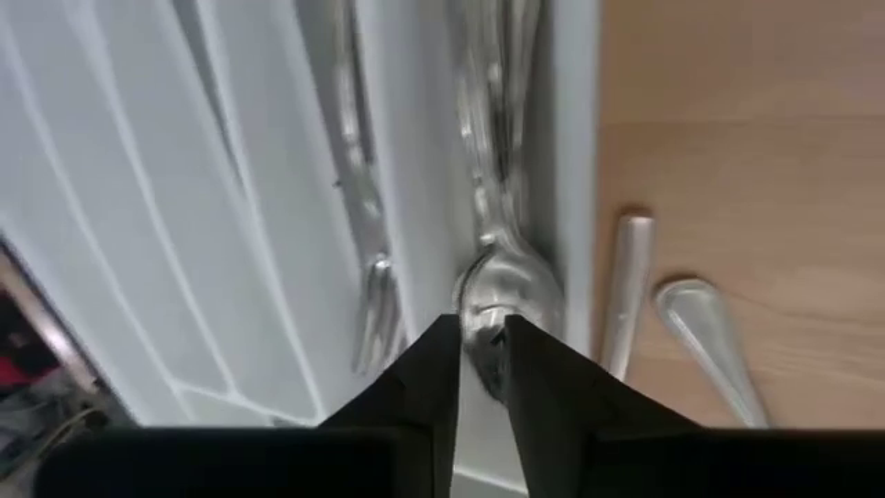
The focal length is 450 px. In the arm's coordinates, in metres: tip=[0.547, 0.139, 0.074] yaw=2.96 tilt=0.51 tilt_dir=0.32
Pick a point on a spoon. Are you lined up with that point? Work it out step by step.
Spoon: at (505, 282)
Spot straight below the gripper: (558, 213)
Gap right in the picture: about -0.012 m
Gap up in the picture: about -0.024 m
Picture right, in the arm's axes = (cos(yaw), sin(yaw)) = (cos(2.96), sin(2.96)) = (-0.984, 0.181)
Picture up, in the arm's axes = (-sin(yaw), cos(yaw)) = (-0.181, -0.984)
Move = gap right * picture right + gap up * picture up = -0.012 * (-0.984, 0.181) + (-0.024) * (-0.181, -0.984) = (0.016, 0.021) m
Goal = tip + move = (0.547, 0.139) + (0.016, 0.021) = (0.563, 0.160) m
Distance to move = sqrt(0.016^2 + 0.021^2) = 0.026 m
Lined up (within 0.02 m)? 0.026 >= 0.02, so no
